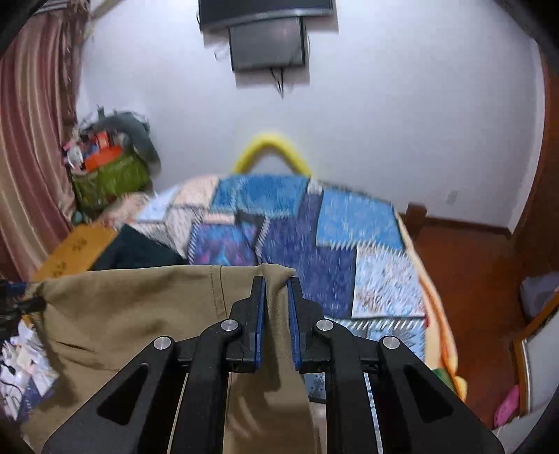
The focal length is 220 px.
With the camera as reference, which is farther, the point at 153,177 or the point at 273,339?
the point at 153,177

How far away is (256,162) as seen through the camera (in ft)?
4.22

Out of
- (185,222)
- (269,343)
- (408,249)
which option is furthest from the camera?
(185,222)

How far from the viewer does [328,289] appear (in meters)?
0.37

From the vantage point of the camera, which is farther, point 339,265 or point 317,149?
point 317,149

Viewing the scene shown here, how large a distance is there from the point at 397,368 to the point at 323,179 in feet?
4.31

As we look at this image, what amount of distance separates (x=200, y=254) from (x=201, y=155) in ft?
3.51

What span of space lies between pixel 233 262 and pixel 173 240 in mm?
186

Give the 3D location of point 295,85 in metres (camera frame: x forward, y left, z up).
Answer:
(0.962, -0.121, 0.784)

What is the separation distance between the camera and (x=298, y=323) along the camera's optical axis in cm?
7.9

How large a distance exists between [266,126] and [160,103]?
0.78 metres

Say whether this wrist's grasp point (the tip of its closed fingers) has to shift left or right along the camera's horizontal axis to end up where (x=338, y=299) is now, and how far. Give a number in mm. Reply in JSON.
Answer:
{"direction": "right", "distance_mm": 112}

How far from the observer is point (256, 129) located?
3.848 feet

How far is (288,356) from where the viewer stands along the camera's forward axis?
0.367ft

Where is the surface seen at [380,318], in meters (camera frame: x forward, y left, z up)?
(0.288, -0.168, -0.135)

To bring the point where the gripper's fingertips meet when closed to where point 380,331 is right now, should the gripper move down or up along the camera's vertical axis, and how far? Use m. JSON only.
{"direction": "down", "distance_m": 0.114}

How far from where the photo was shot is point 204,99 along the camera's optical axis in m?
1.09

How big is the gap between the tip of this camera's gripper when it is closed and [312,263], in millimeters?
298

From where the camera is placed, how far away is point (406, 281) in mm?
317

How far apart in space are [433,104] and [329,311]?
1256 millimetres

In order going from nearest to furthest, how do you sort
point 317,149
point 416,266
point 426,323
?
point 426,323
point 416,266
point 317,149

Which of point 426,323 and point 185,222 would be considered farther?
point 185,222

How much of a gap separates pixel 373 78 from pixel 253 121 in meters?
0.73

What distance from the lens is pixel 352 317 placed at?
0.31 m

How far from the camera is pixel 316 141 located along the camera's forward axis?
114.4 cm

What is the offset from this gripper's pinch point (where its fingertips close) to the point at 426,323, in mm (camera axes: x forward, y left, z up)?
(120, -236, -105)

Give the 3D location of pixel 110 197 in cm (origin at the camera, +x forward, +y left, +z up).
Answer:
(114.6, 110.0, 23.5)
